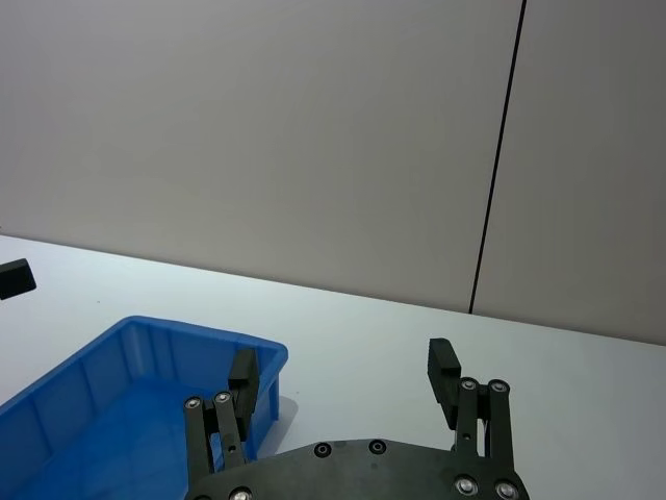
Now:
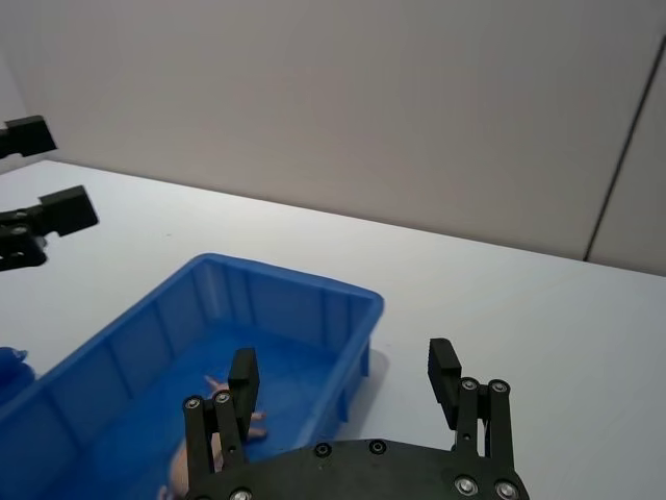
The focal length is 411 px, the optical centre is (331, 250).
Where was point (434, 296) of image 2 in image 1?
[340, 348]
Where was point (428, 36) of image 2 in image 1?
[328, 133]
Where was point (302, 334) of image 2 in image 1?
[220, 386]
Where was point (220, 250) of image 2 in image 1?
[143, 313]
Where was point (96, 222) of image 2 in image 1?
[34, 287]
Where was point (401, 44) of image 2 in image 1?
[307, 138]
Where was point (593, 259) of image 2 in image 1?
[476, 312]
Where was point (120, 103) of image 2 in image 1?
[54, 177]
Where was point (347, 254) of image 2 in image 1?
[266, 314]
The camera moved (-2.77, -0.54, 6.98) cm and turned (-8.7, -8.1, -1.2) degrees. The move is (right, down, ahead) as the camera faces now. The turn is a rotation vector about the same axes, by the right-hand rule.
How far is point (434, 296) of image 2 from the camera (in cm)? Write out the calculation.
In image 1: (340, 348)
Lens distortion: small
Corrected for the turn = (340, 348) rotated by (8.7, 8.1, 1.2) degrees = (396, 285)
Disparity in x = 396 - 434 = -38 px
Pixels from centre = 396 - 331 = 65 px
Depth = (focal length · move right - pixels from centre · move ahead) / disparity = (411 · (-2.77) - 65 · 6.98) / (-38) = (-1138.47 - 453.7) / (-38) = -1592.17 / (-38) = 41.9 cm
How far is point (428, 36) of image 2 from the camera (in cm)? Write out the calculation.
In image 1: (328, 133)
Lens distortion: small
Corrected for the turn = (328, 133) rotated by (8.7, 8.1, 1.2) degrees = (391, 61)
Disparity in x = 391 - 428 = -37 px
Pixels from centre = 391 - 331 = 60 px
Depth = (focal length · move right - pixels from centre · move ahead) / disparity = (411 · (-2.77) - 60 · 6.98) / (-37) = (-1138.47 - 418.8) / (-37) = -1557.27 / (-37) = 42.1 cm
